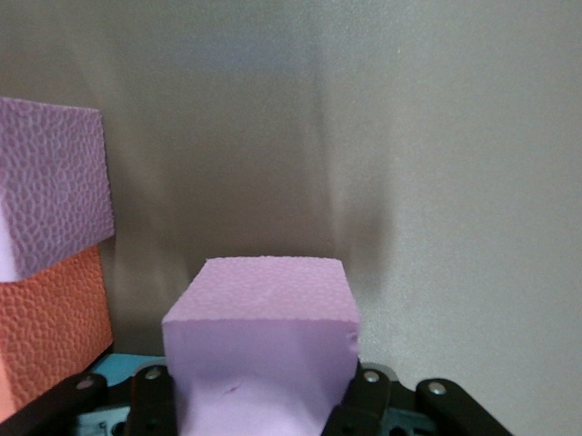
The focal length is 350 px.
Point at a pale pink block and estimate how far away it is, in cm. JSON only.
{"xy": [55, 199], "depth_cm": 13.0}
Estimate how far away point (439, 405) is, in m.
0.099
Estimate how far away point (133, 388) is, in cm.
10.7
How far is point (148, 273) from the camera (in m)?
0.175
